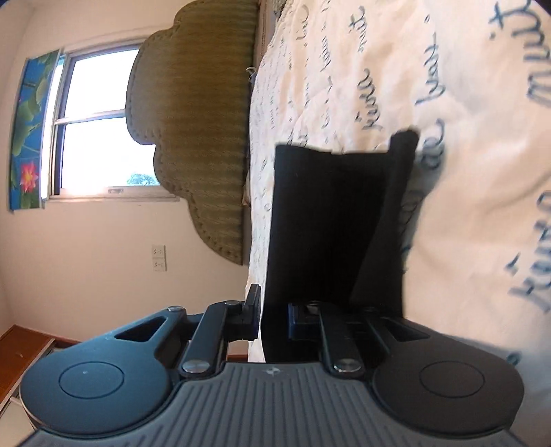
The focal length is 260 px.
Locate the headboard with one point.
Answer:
(206, 120)

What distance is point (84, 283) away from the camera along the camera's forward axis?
1.45 metres

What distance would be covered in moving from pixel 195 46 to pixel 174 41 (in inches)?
6.15

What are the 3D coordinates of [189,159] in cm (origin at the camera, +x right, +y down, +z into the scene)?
(-49.7, -42.6, 137.7)

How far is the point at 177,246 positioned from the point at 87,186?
0.77 m

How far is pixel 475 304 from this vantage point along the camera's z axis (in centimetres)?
6.7

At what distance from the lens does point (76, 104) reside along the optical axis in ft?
4.03

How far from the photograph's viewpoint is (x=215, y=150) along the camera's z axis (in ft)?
4.56

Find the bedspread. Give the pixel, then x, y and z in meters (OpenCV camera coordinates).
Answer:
(465, 103), at (0.070, -0.048, 0.068)

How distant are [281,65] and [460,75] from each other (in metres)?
0.38

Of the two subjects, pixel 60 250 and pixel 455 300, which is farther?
pixel 60 250

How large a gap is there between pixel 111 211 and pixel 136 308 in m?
0.69

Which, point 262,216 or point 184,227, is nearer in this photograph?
point 262,216

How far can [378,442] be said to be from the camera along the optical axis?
3.3 cm

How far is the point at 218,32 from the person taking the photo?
1212 mm

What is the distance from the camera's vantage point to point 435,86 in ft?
0.27

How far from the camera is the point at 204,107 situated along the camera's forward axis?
1.32 metres

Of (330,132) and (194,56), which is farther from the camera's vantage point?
(194,56)

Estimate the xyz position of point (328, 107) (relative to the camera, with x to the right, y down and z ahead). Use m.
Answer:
(0.044, -0.107, 0.196)
